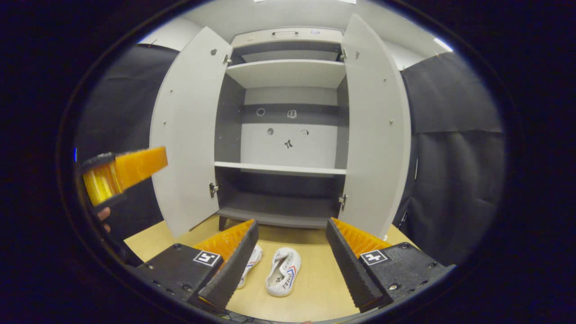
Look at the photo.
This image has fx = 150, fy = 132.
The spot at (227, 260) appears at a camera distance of 7.1 cm.
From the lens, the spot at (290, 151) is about 72.4 cm away.
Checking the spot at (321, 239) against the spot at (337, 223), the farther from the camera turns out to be the spot at (321, 239).
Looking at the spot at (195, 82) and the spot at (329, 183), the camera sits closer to the spot at (195, 82).
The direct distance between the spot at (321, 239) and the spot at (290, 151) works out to 48.8 cm.
